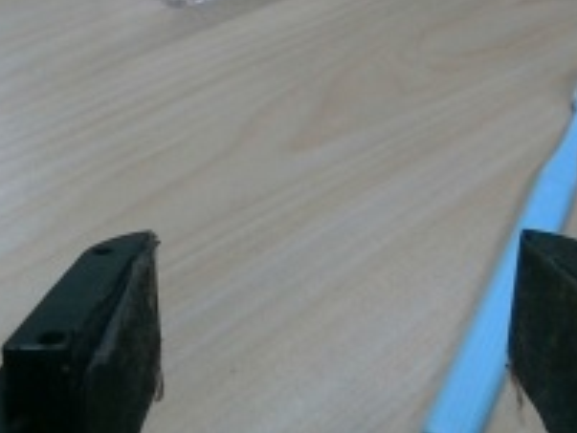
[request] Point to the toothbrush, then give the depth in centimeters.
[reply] (483, 354), 16.6 cm
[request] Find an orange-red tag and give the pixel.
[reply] I don't see any orange-red tag in this image.
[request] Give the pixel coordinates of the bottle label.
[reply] This photo doesn't show any bottle label.
